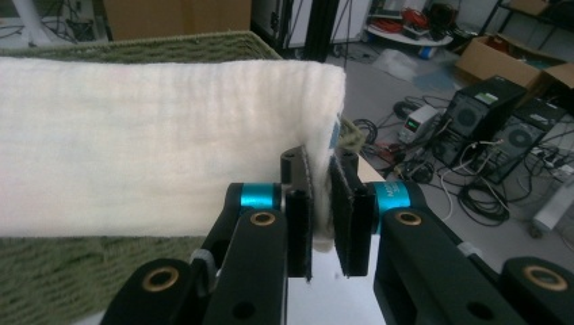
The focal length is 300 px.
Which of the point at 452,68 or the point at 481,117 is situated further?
the point at 452,68

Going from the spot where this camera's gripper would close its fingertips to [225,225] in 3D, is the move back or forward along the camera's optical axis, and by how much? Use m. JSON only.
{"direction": "back", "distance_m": 0.039}

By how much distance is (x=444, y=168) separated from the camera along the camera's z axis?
4.863 feet

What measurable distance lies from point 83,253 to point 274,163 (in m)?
0.164

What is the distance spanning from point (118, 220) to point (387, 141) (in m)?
1.604

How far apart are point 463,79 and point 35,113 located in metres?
2.731

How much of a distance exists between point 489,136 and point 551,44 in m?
1.643

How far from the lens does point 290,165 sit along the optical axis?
0.310 feet

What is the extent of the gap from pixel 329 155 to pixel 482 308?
2.56 inches

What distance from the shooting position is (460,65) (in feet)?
7.343

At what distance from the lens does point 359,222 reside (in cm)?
7.7

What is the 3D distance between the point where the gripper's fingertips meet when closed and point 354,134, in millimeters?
177

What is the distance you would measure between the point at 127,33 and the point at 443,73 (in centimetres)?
224.0

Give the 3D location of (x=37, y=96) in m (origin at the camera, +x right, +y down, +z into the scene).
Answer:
(-0.119, -0.031, 0.140)

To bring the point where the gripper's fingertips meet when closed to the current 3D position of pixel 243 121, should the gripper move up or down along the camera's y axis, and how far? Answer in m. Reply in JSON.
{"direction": "up", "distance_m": 0.025}

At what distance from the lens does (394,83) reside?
2130mm

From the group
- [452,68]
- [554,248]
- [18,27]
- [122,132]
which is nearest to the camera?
[122,132]

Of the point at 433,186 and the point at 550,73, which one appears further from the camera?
the point at 550,73

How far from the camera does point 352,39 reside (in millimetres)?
2285

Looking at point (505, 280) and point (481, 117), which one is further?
point (481, 117)

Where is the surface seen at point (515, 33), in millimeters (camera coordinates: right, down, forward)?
(1945, -1096, 2485)

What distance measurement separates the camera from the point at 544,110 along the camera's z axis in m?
1.347

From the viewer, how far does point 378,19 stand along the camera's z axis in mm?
2496

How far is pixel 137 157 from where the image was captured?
13.6 cm

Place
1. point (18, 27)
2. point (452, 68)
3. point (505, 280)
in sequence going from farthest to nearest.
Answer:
1. point (452, 68)
2. point (18, 27)
3. point (505, 280)

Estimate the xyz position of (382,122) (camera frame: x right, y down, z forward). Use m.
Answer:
(0.568, -0.234, 1.742)

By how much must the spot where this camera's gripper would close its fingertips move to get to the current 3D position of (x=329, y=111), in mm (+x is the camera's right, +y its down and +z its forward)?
(8, -26, 2)
